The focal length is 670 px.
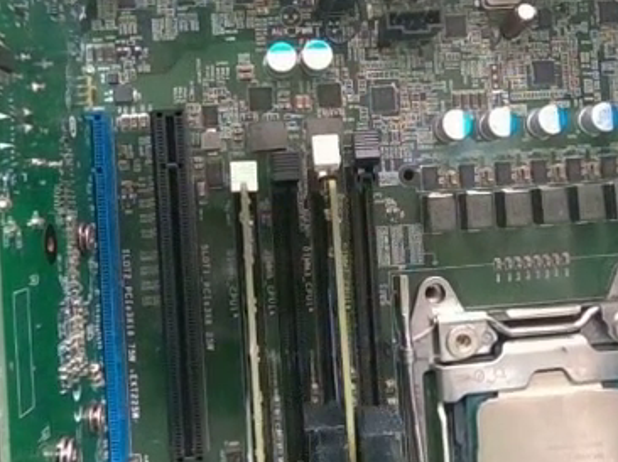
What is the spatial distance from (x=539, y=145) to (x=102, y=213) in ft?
0.391

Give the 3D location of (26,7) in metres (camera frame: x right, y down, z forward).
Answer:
(-0.053, -0.042, 0.121)

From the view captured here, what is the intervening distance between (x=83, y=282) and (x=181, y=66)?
0.063 metres

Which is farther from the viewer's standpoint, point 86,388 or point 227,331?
point 227,331

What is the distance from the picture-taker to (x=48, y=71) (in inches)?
5.25

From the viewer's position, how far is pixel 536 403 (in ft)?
0.594

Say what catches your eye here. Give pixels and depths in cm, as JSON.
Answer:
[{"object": "socket", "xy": [558, 390], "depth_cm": 18.2}]

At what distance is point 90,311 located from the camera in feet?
0.513

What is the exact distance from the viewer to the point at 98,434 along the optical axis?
0.159m

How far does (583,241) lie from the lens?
7.37 inches

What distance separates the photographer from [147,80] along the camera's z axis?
0.580 feet

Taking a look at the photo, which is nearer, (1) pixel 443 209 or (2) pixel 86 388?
(2) pixel 86 388

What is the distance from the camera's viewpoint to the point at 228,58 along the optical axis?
0.585 ft

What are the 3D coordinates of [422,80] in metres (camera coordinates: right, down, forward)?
(0.031, -0.042, 0.182)

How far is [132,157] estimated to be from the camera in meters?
0.177

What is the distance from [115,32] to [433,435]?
0.137 metres
